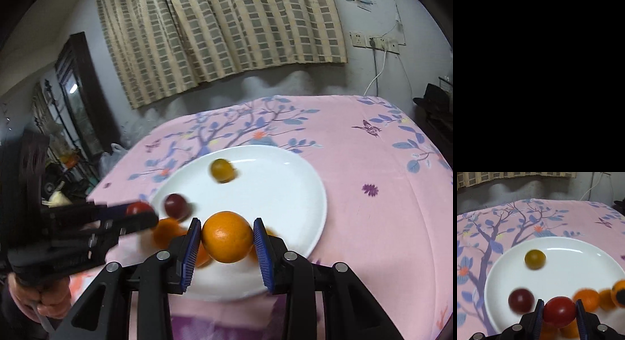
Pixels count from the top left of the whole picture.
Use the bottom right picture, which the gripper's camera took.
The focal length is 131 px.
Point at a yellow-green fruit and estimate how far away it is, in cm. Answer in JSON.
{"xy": [535, 259], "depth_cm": 23.9}
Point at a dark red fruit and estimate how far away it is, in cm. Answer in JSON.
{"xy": [521, 300], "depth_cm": 16.9}
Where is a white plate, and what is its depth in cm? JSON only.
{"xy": [574, 263], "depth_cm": 28.0}
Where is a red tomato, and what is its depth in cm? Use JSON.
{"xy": [559, 311], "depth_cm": 10.7}
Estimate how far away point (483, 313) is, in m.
0.183
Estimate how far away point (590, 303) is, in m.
0.181
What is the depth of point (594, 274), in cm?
26.6
